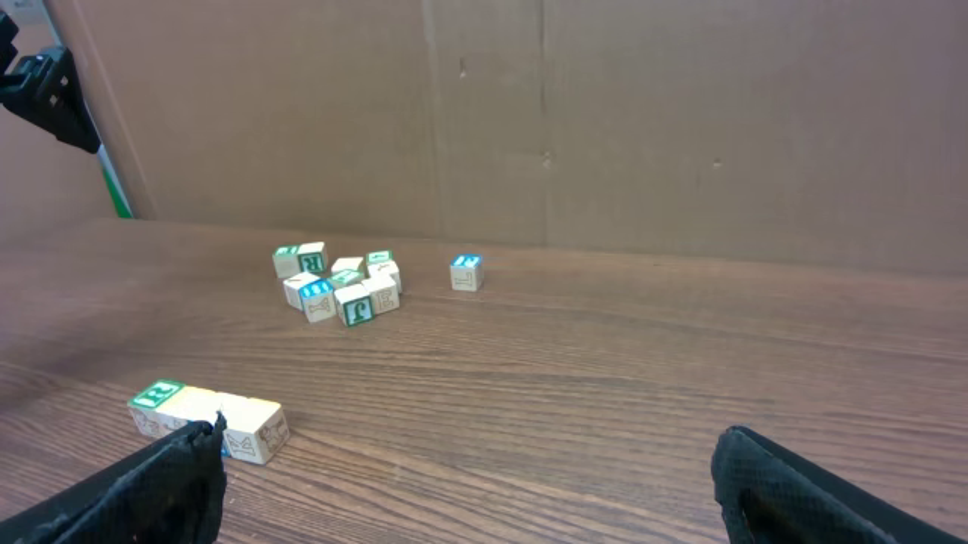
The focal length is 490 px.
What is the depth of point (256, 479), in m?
0.332
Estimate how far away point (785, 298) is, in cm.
48.3
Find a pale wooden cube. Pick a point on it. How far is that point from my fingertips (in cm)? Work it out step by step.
Where the fingertips would meet: pixel (478, 449), depth ~ 9.5 cm
Pale wooden cube: pixel (381, 286), depth ~ 51.2 cm
Ahead = object depth - fingertip depth = 51.2 - 9.5 = 41.7 cm
Right of the fingertips ~ -10.2 cm
Down from the fingertips ~ -1.8 cm
Total distance = sqrt(ahead**2 + right**2 + down**2) = sqrt(41.7**2 + (-10.2)**2 + (-1.8)**2) = 43.0 cm
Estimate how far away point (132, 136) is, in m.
0.855
